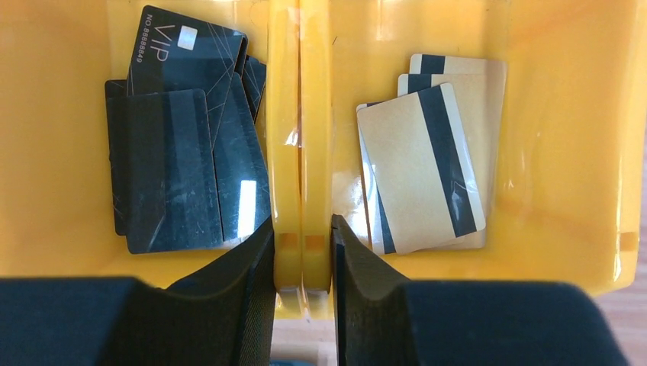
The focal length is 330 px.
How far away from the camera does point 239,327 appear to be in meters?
0.07

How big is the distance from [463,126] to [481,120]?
0.01m

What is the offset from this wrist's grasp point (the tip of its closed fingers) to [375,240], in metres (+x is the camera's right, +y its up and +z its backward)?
(0.037, -0.014, -0.038)

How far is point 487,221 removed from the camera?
0.19 meters

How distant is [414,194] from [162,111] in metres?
0.14

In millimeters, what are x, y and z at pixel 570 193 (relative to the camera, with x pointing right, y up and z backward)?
(113, -6, -147)

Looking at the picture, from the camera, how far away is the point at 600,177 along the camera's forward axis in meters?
0.13

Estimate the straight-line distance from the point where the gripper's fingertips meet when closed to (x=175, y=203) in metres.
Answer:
0.08

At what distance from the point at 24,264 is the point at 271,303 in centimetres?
11.1

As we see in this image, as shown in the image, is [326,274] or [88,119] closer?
[326,274]

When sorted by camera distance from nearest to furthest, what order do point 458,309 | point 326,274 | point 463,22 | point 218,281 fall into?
point 458,309 → point 218,281 → point 326,274 → point 463,22

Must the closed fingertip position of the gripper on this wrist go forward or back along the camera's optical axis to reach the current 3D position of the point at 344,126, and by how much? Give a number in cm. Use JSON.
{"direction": "forward", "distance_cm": 3.6}

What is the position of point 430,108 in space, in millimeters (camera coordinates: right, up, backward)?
(60, 40, -179)

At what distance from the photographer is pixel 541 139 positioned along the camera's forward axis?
0.528ft

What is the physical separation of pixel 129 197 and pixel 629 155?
9.03 inches

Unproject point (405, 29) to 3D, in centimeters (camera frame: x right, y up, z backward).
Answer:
(4.7, 8.4, -18.0)

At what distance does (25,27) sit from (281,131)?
0.13 meters

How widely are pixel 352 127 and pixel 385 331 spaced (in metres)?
0.15

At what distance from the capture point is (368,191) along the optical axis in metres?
0.18

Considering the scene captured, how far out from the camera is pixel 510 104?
0.587ft

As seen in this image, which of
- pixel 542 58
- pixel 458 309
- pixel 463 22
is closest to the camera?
pixel 458 309

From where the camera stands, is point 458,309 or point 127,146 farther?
point 127,146

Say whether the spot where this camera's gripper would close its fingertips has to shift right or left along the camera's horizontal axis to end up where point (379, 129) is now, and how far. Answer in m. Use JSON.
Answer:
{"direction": "right", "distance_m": 0.038}

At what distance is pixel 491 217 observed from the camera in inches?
7.51

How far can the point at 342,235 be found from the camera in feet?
0.38

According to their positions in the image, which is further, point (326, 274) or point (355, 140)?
point (355, 140)

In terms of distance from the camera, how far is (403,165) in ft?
0.60
